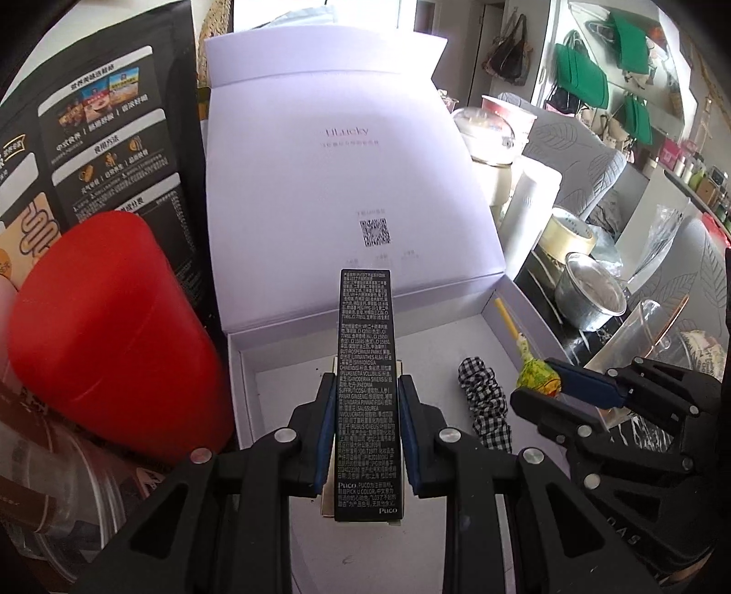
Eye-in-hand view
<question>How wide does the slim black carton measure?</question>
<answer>2.4 cm</answer>
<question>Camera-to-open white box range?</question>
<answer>20.1 cm</answer>
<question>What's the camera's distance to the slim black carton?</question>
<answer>10.9 cm</answer>
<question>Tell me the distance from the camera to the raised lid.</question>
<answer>18.6 cm</answer>
